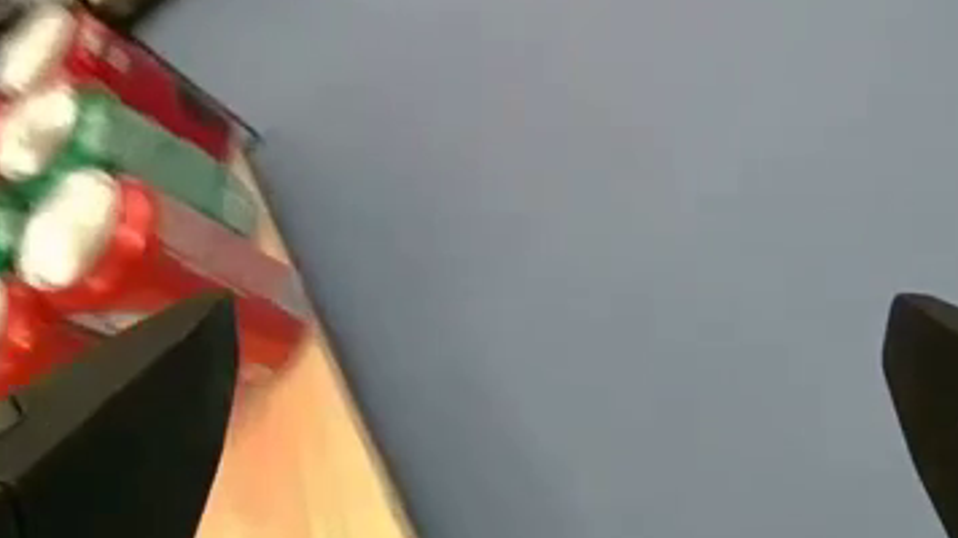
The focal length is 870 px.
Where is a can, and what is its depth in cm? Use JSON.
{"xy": [125, 251], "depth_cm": 34.8}
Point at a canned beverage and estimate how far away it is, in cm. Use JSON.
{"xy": [65, 130], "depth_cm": 40.0}
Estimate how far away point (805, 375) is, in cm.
35.0
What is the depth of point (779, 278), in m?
0.374
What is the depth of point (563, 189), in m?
0.455
